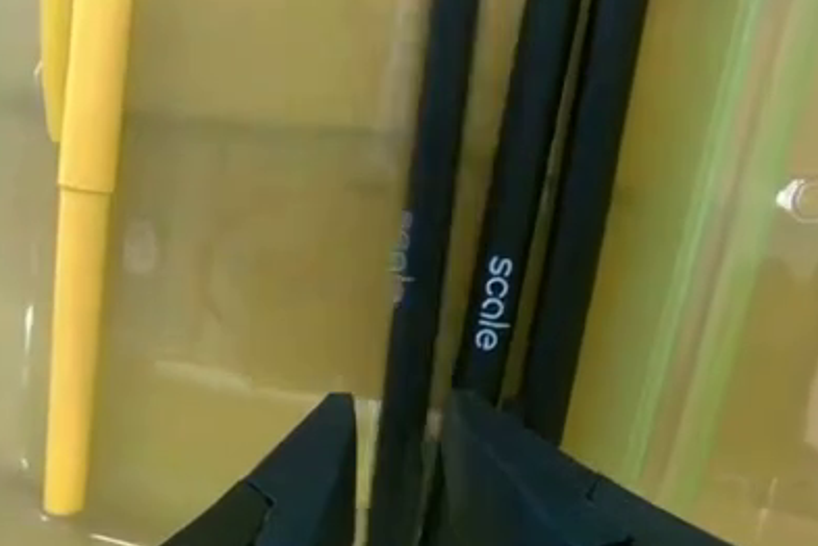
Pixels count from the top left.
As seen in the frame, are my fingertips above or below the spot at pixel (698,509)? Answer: above
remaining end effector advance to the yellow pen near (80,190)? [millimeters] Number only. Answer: 49
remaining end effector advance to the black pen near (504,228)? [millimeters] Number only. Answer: 28
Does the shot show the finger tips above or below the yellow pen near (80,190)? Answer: below
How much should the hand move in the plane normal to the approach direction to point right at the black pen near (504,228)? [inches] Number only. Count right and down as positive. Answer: (0.7, -1.0)
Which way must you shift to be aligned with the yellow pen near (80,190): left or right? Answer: left
